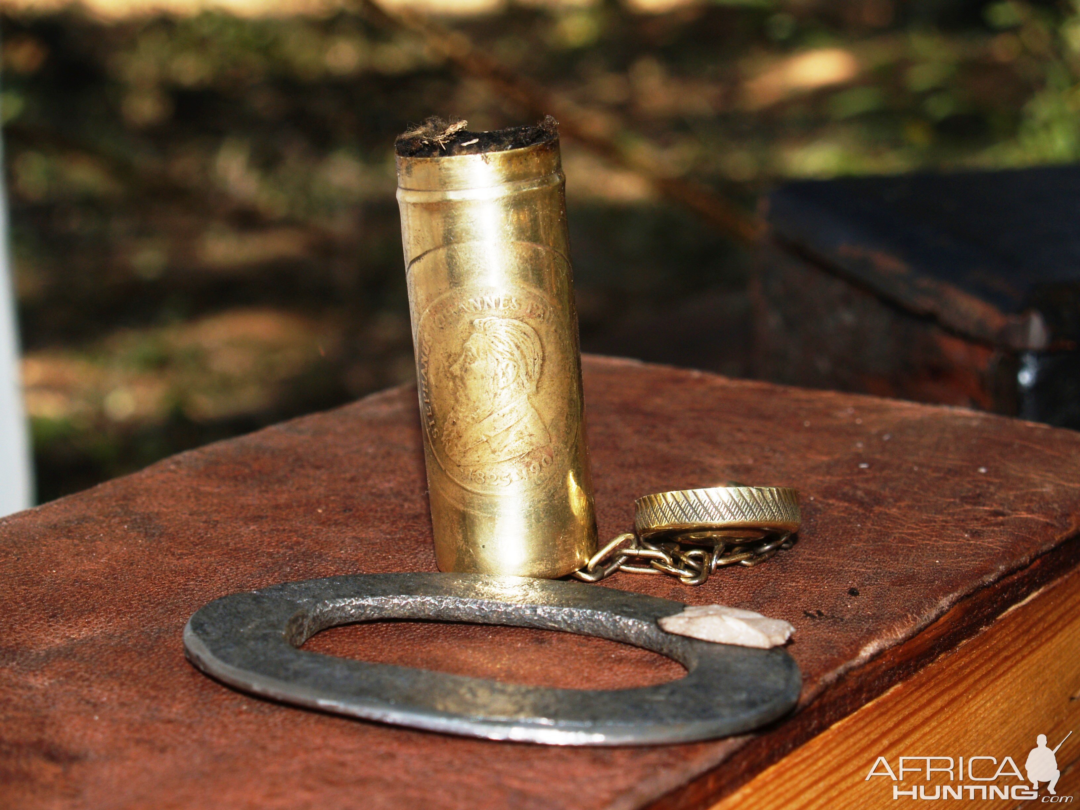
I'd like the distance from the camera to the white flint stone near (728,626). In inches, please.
The camera is 10 inches from the white flint stone near (728,626).
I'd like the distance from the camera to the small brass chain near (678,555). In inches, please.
The camera is 11 inches from the small brass chain near (678,555).
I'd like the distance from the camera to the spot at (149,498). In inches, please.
The camera is 13 inches from the spot at (149,498).
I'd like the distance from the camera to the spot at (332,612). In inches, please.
The camera is 10 inches from the spot at (332,612).
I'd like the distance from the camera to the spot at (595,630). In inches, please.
The camera is 10 inches from the spot at (595,630).
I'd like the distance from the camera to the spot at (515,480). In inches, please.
The camera is 11 inches from the spot at (515,480).
